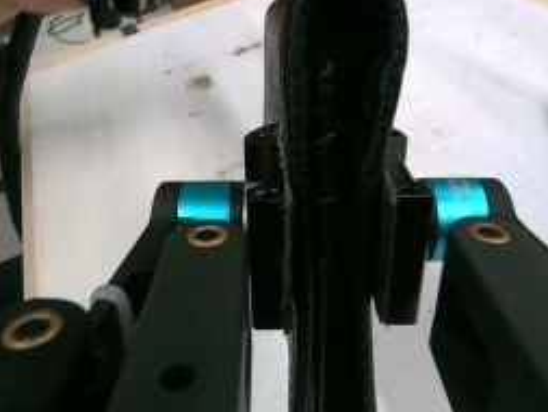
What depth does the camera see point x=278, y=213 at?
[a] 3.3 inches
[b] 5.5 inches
a
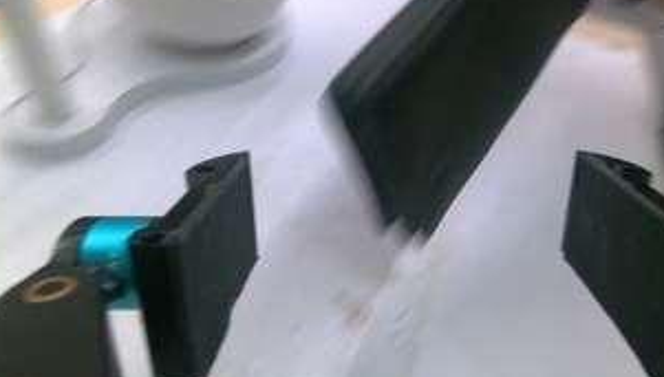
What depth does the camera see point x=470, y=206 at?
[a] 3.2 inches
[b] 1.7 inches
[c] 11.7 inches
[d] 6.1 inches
c
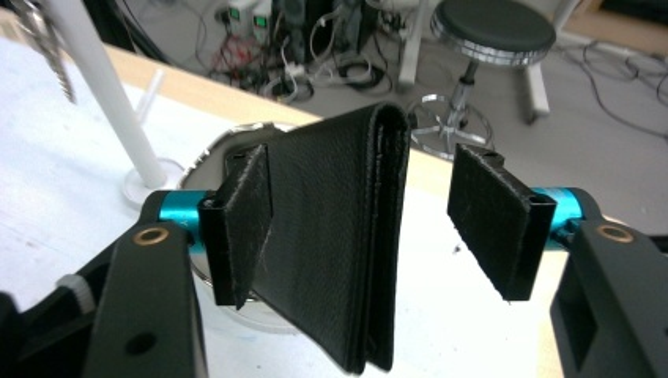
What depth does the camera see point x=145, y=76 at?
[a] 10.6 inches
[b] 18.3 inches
b
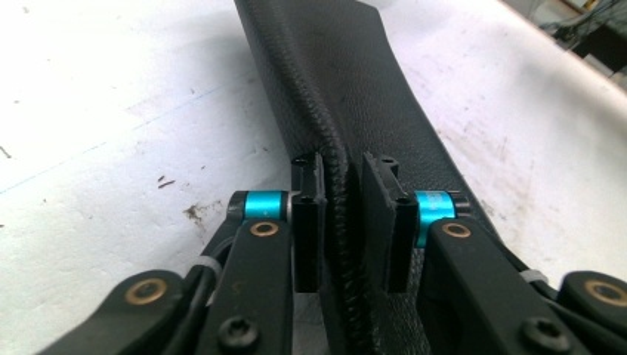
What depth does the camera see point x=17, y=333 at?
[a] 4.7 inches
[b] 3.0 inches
b
